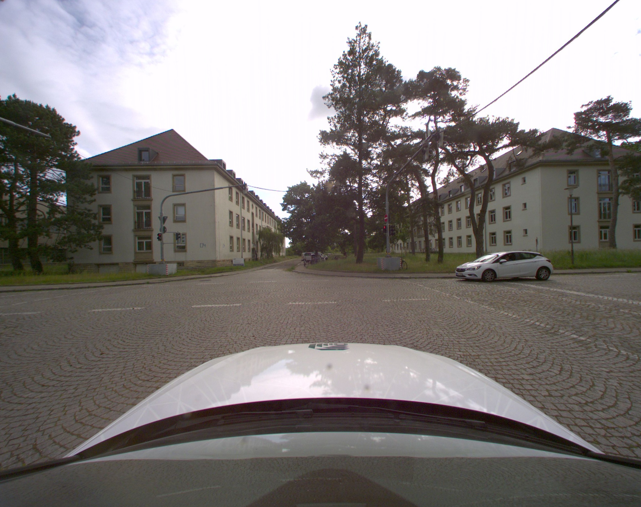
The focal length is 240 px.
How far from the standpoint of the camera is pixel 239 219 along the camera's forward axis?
37129 mm

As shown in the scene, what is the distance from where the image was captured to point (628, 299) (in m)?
7.02

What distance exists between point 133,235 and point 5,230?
945 cm

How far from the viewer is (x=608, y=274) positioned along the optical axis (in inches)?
519

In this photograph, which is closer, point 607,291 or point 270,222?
point 607,291

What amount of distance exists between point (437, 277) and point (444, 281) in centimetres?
270

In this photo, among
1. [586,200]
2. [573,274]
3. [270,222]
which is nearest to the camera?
[573,274]

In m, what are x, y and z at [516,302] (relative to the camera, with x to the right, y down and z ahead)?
(5.60, 1.46, 7.01)

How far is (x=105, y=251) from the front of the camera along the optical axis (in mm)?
28458

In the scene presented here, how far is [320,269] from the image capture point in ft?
70.2

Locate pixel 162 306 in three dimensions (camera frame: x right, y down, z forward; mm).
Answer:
(-5186, 1702, 7642)

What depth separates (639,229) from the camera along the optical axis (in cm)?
3058

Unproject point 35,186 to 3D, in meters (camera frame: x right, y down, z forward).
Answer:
(-28.22, -6.34, 23.39)

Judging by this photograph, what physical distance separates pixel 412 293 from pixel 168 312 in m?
7.68

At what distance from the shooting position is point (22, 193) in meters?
20.0

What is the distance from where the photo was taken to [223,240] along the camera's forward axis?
100.0 ft

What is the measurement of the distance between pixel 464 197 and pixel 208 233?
145ft

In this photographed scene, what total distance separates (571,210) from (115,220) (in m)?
54.9

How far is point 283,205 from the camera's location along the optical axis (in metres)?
37.5

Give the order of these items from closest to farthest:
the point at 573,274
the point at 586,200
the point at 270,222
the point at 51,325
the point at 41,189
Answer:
the point at 51,325
the point at 573,274
the point at 41,189
the point at 586,200
the point at 270,222

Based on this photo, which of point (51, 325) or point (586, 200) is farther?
point (586, 200)

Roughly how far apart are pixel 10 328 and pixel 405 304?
9.90m

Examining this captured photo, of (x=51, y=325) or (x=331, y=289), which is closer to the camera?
(x=51, y=325)
